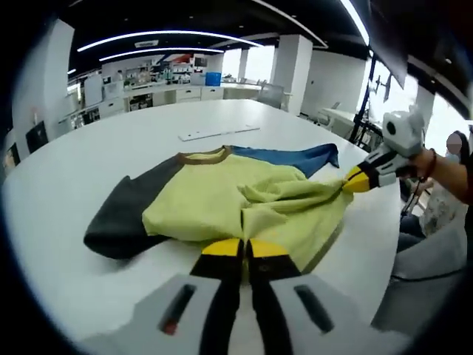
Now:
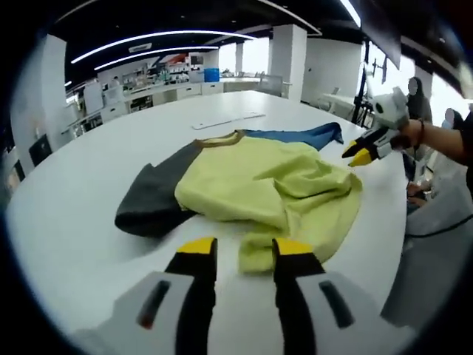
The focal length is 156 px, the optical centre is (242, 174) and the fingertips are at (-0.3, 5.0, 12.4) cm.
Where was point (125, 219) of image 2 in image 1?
[94, 240]
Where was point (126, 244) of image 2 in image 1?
[95, 262]
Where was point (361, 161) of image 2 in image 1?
[357, 188]
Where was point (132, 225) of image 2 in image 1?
[101, 247]
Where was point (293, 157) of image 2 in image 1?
[279, 183]
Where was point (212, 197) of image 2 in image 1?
[187, 220]
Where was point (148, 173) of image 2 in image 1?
[125, 186]
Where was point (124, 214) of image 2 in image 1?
[93, 234]
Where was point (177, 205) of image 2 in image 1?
[144, 229]
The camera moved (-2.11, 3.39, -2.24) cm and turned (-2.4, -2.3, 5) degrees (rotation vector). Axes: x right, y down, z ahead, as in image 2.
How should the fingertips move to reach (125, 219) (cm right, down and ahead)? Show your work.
Match in image 1: (94, 240)
Lens distortion: too large to triangulate
Estimated depth ~ 13.9 cm
Right of the camera ~ -13.8 cm
Down from the camera ~ 5.3 cm
Offset = (right, down, depth) - fingertips = (-13.8, 5.3, 13.9) - (-0.3, 5.0, 12.4) = (-13.5, 0.3, 1.5) cm
If I closed now, would that point be between the fingertips? no
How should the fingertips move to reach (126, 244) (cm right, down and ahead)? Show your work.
Match in image 1: (95, 262)
Lens distortion: too large to triangulate
Estimated depth ~ 15.1 cm
Right of the camera ~ -15.6 cm
Down from the camera ~ 9.5 cm
Offset = (right, down, depth) - fingertips = (-15.6, 9.5, 15.1) - (-0.3, 5.0, 12.4) = (-15.3, 4.5, 2.7) cm
If I closed now, would that point be between the fingertips? no
